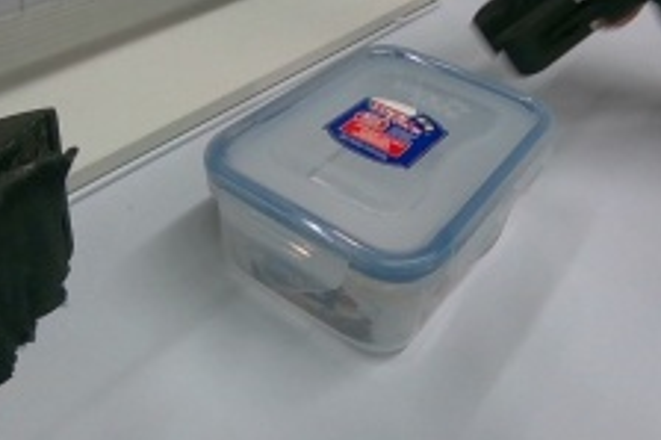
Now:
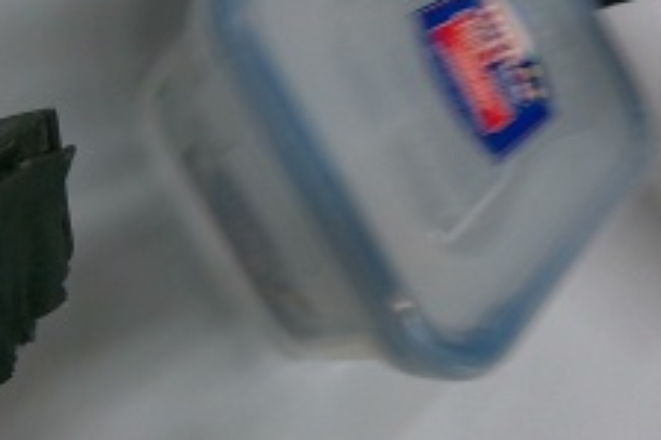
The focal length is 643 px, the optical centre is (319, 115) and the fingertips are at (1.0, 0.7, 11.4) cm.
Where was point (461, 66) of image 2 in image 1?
[363, 137]
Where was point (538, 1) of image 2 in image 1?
[414, 89]
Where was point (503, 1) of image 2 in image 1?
[382, 100]
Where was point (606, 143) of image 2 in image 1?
[511, 130]
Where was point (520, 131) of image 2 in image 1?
[421, 149]
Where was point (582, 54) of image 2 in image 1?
[469, 95]
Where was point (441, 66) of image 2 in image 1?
[348, 142]
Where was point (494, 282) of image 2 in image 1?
[435, 221]
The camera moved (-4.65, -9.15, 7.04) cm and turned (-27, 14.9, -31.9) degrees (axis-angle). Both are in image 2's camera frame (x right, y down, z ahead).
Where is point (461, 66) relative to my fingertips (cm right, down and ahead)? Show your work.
Same point in image 1: (363, 137)
Lens distortion: small
With the camera's turn undone = (363, 137) rotated by (27, -14.9, 31.9) degrees = (267, -199)
Disparity in y = -199 − 66 = -265 px
Pixels from centre = -199 − 115 = -314 px
Depth = (focal length × move down − pixels from centre × move ahead) ÷ disparity = (643 × (-9.15) − (-314) × 7.04) ÷ (-265) = (-5883.45 − (-2210.56)) ÷ (-265) = -3672.89 ÷ (-265) = 13.9 cm
Right of the camera = (x − centre x) × depth ÷ focal length = (461 − 319) × 13.9 ÷ 643 = 3.1 cm
Down from the camera = (y − centre y) × depth ÷ focal length = (66 − 115) × 13.9 ÷ 643 = -1.1 cm
Offset = (right, down, depth) − fingertips = (3.1, -1.1, 13.9) − (1.0, 0.7, 11.4) = (2.1, -1.8, 2.5) cm
Would the fingertips close on that exact spot? no
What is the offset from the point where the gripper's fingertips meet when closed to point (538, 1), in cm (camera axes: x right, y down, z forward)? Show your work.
Same point in image 1: (414, 89)
Lens distortion: small
With the camera's turn undone = (414, 89) rotated by (27, -14.9, 31.9) degrees = (343, -213)
Disparity in y = -213 − 1 = -214 px
Pixels from centre = -213 − 115 = -328 px
Depth = (focal length × move down − pixels from centre × move ahead) ÷ disparity = (643 × (-9.15) − (-328) × 7.04) ÷ (-214) = (-5883.45 − (-2309.12)) ÷ (-214) = -3574.33 ÷ (-214) = 16.7 cm
Right of the camera = (x − centre x) × depth ÷ focal length = (538 − 319) × 16.7 ÷ 643 = 5.7 cm
Down from the camera = (y − centre y) × depth ÷ focal length = (1 − 115) × 16.7 ÷ 643 = -3.0 cm
Offset = (right, down, depth) − fingertips = (5.7, -3.0, 16.7) − (1.0, 0.7, 11.4) = (4.7, -3.7, 5.3) cm
Would the fingertips close on that exact spot? no
